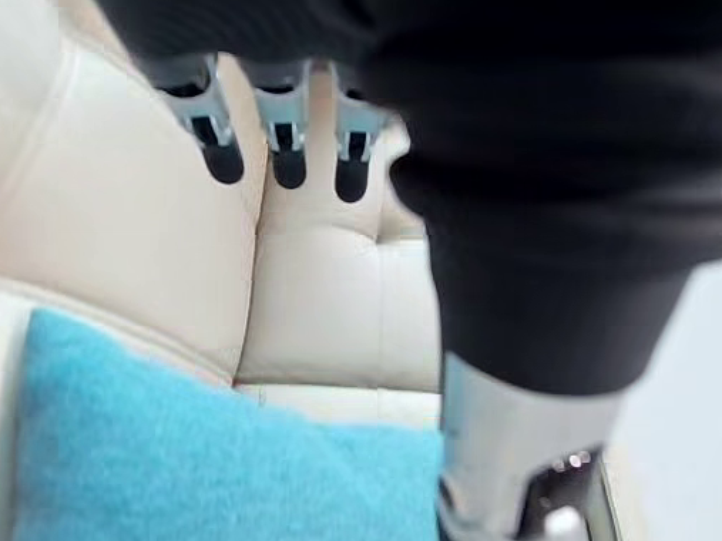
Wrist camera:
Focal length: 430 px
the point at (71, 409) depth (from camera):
7.6 inches
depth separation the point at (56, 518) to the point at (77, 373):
1.1 inches
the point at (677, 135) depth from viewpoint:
1.7 inches
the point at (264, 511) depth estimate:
7.7 inches
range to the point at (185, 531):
7.2 inches
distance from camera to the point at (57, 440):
7.4 inches
